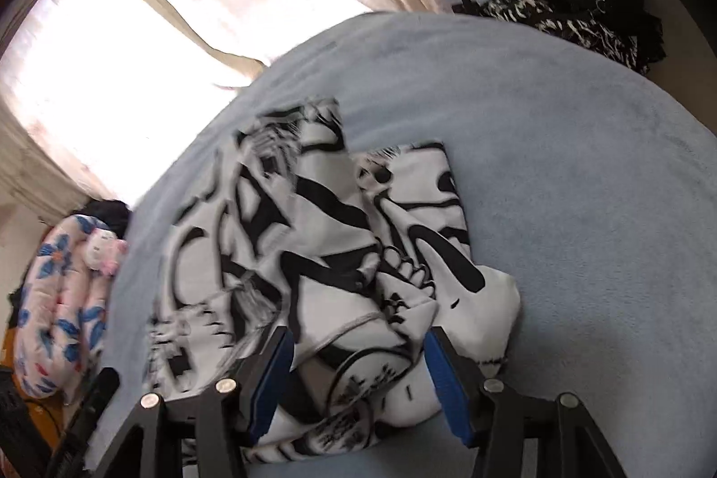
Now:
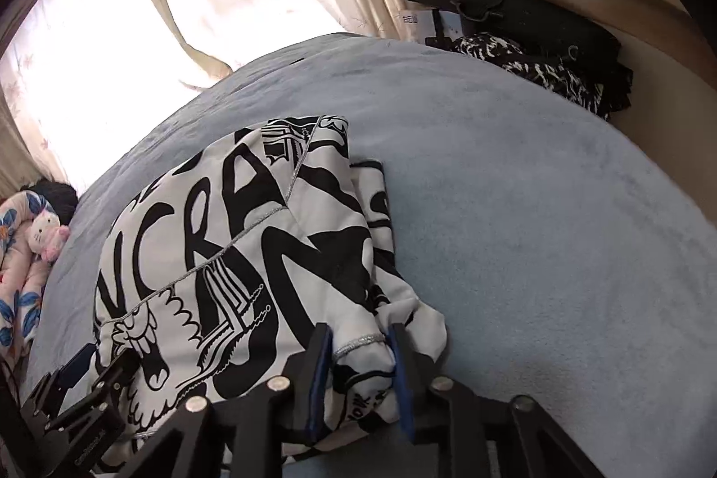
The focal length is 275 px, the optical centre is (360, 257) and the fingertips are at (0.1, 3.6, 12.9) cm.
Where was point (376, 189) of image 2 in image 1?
[442, 169]
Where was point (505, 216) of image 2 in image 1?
[570, 189]
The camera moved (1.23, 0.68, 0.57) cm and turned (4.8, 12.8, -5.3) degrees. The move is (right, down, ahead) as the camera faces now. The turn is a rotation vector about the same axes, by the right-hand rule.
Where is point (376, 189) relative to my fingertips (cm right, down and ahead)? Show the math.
Match in image 1: (442, 169)
Lens distortion: too large to triangulate
Depth by eye: about 20.8 cm
Right of the camera: about 1.3 cm
Down from the camera: about -5.3 cm
From the fingertips = (right, down, depth) - fingertips = (1.3, -5.3, 20.8) - (0.1, 3.6, 12.9) = (1.2, -8.9, 7.9) cm
If I closed now, would that point be between the fingertips? no
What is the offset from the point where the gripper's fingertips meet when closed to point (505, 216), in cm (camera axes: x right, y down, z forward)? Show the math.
Match in image 1: (570, 189)
Lens distortion: too large to triangulate
Depth by eye: about 17.6 cm
Right of the camera: about 10.4 cm
Down from the camera: about -3.0 cm
From the fingertips = (right, down, depth) - fingertips = (10.4, -3.0, 17.6) - (0.1, 3.6, 12.9) = (10.3, -6.6, 4.7) cm
If I closed now, would that point be between the fingertips? no
